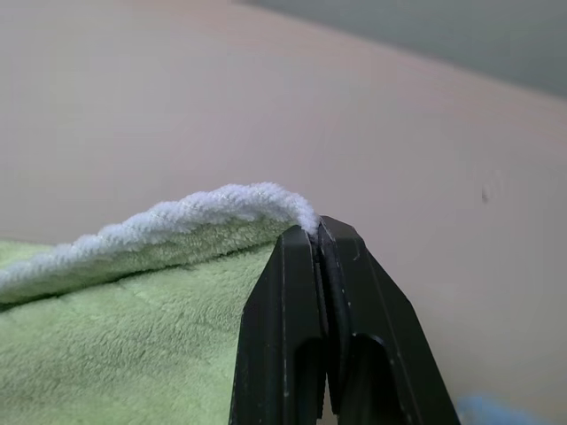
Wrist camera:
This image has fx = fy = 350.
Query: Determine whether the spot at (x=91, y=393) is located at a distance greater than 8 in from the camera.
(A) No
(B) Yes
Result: (A) No
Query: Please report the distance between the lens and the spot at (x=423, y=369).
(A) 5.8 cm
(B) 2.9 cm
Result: (A) 5.8 cm
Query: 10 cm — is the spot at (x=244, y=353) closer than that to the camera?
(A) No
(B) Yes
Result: (B) Yes
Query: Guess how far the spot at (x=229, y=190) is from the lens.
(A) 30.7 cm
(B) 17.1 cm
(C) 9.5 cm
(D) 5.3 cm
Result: (C) 9.5 cm
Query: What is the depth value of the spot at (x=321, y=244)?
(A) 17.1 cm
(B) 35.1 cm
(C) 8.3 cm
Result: (C) 8.3 cm
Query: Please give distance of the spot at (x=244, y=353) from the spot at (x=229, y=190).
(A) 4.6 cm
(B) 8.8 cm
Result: (A) 4.6 cm
